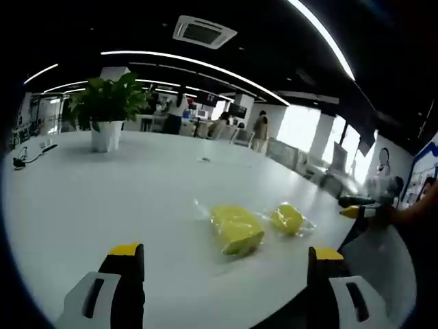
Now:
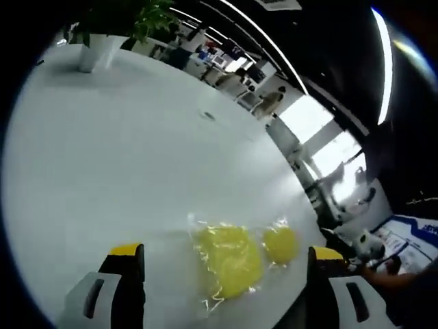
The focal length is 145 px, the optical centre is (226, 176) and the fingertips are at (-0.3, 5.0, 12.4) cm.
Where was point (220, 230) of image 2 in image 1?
[222, 208]
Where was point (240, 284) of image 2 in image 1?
[244, 234]
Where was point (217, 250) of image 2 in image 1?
[222, 217]
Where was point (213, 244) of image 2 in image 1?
[218, 215]
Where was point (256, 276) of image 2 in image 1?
[257, 230]
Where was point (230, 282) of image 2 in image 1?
[234, 234]
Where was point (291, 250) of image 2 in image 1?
[297, 222]
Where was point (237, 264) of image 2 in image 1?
[239, 224]
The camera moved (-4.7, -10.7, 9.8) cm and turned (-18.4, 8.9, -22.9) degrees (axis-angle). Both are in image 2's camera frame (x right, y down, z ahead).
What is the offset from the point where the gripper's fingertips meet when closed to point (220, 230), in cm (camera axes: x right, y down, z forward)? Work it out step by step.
In image 1: (222, 208)
Lens distortion: small
With the camera's turn undone = (222, 208) rotated by (18.4, -8.9, 22.9) degrees = (197, 154)
Disparity in y = 154 − 230 = -76 px
Pixels from centre = 154 − 176 = -22 px
Depth = (focal length × move down − pixels from centre × move ahead) ÷ disparity = (145 × (-10.7) − (-22) × 9.8) ÷ (-76) = (-1551.5 − (-215.6)) ÷ (-76) = -1335.9 ÷ (-76) = 17.6 cm
Right of the camera ≈ -0.7 cm
Down from the camera ≈ 6.8 cm
From the fingertips = (right, down, depth) − fingertips = (-0.7, 6.8, 17.6) − (-0.3, 5.0, 12.4) = (-0.4, 1.8, 5.2) cm
Would the fingertips close on that exact spot? no
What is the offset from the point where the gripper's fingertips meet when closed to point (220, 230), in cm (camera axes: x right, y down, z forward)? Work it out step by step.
In image 1: (222, 208)
Lens distortion: small
With the camera's turn undone = (222, 208) rotated by (18.4, -8.9, 22.9) degrees = (197, 154)
Disparity in y = 154 − 230 = -76 px
Pixels from centre = 154 − 176 = -22 px
Depth = (focal length × move down − pixels from centre × move ahead) ÷ disparity = (145 × (-10.7) − (-22) × 9.8) ÷ (-76) = (-1551.5 − (-215.6)) ÷ (-76) = -1335.9 ÷ (-76) = 17.6 cm
Right of the camera ≈ -0.8 cm
Down from the camera ≈ 6.8 cm
From the fingertips = (right, down, depth) − fingertips = (-0.8, 6.8, 17.6) − (-0.3, 5.0, 12.4) = (-0.5, 1.8, 5.2) cm
Would the fingertips close on that exact spot? no
